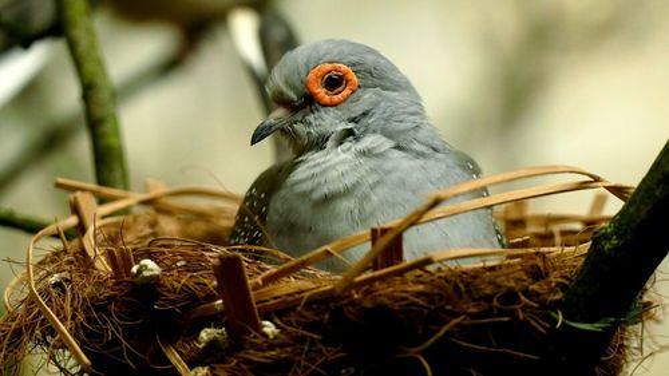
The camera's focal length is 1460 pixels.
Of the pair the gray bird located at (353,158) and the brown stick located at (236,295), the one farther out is the gray bird.
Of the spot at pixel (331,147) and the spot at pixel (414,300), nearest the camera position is the spot at pixel (414,300).
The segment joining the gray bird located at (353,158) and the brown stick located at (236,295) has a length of five centimetres.
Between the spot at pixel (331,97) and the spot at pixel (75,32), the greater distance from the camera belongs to the spot at pixel (75,32).
